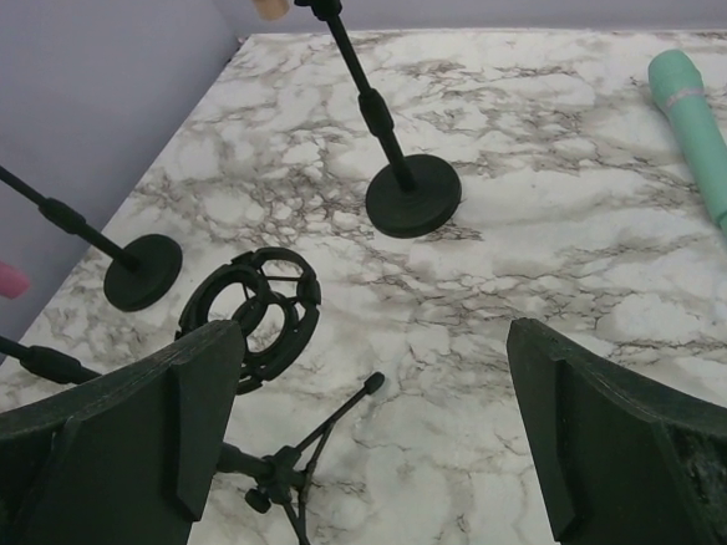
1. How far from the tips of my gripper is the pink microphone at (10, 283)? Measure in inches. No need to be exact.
The pink microphone at (10, 283) is 14 in away.
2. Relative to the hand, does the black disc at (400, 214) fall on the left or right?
Pretty sure it's right.
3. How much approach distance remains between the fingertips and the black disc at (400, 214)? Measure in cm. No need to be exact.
That'd be 31 cm.
